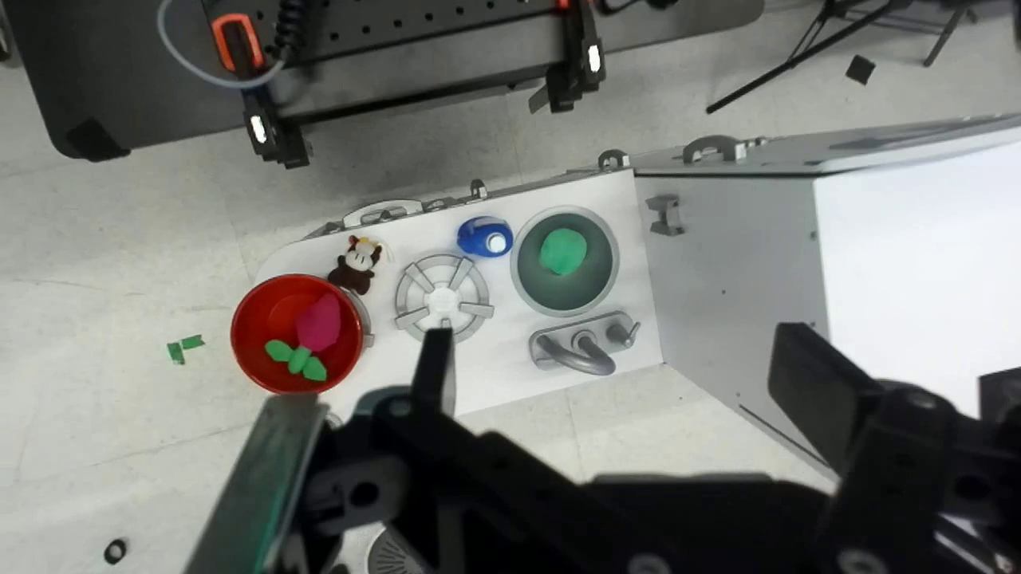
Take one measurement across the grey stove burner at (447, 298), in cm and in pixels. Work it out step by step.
Actual size ≈ 13.0 cm
Edges: (395, 298), (488, 298)
Apparent size = 488 − 395 = 93 px
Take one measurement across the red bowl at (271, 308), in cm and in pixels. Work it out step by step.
Actual size ≈ 15.8 cm
Edges: (230, 335), (362, 332)
Apparent size = √((362 − 230)² + (335 − 332)²) = 132 px
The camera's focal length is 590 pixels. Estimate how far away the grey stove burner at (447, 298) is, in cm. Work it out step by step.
Depth = focal length × actual size ÷ apparent size = 590 × 13.0 ÷ 93 = 82.5 cm
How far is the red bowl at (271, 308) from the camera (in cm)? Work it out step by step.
Depth = focal length × actual size ÷ apparent size = 590 × 15.8 ÷ 132 = 70.6 cm
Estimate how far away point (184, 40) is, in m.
0.439
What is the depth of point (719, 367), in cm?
69.0
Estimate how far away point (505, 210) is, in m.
0.813
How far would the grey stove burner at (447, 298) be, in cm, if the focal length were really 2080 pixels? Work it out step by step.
Depth = focal length × actual size ÷ apparent size = 2080 × 13.0 ÷ 93 = 290.8 cm
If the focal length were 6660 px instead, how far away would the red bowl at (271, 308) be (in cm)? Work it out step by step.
Depth = focal length × actual size ÷ apparent size = 6660 × 15.8 ÷ 132 = 797.2 cm
